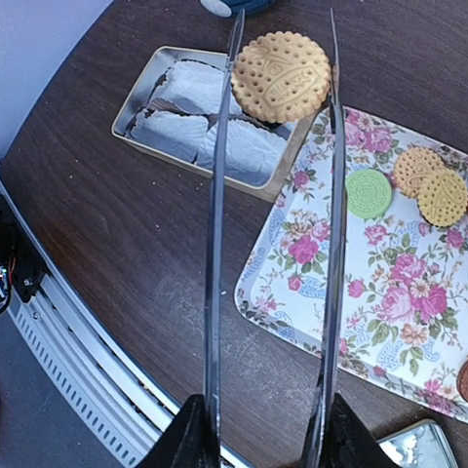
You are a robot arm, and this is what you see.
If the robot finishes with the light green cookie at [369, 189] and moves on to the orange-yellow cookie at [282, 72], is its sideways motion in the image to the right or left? Left.
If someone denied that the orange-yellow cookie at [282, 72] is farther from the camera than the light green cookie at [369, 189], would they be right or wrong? Right.
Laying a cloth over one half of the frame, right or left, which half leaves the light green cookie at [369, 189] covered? Right.
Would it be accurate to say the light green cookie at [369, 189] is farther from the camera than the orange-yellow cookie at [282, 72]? Yes.
